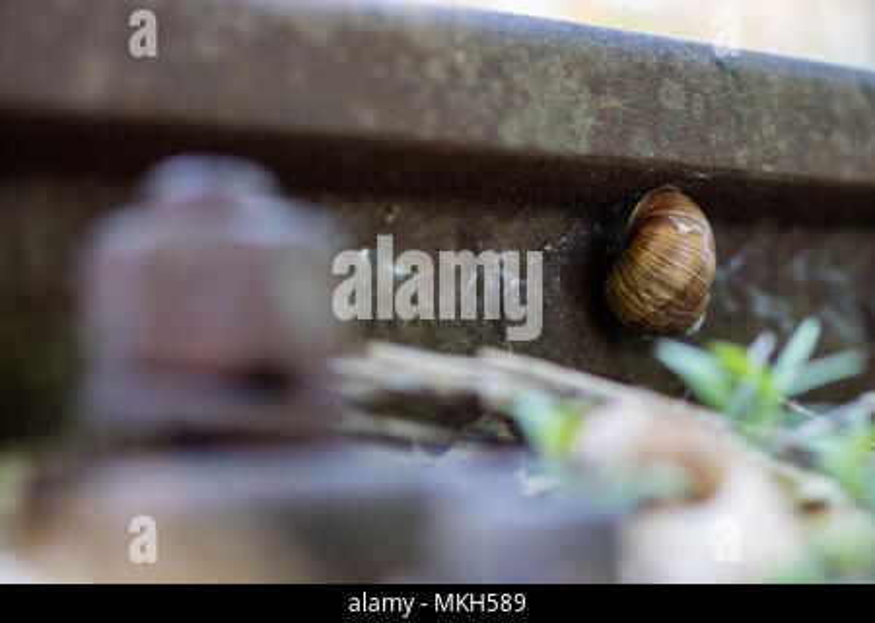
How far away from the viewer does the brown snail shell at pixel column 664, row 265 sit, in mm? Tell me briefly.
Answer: The camera is 347 mm from the brown snail shell at pixel column 664, row 265.
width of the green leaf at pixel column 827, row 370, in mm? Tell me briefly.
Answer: Around 7 mm across.
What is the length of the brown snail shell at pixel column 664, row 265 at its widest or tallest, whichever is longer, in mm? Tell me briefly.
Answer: Best guess, 37 mm.
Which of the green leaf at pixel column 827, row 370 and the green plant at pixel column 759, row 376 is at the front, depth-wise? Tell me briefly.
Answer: The closer one is the green plant.
